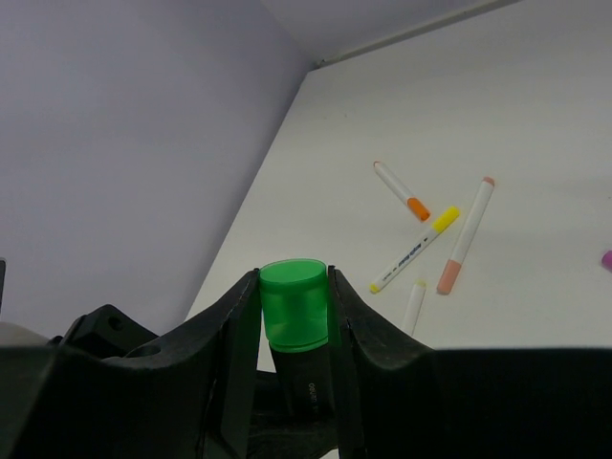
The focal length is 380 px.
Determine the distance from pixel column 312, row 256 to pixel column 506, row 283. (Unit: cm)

24.7cm

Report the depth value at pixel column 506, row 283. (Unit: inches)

12.5in

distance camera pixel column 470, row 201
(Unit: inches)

14.8in

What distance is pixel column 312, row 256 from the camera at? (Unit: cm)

50.3cm

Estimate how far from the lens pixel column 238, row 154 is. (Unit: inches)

28.4in

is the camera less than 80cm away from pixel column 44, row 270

yes

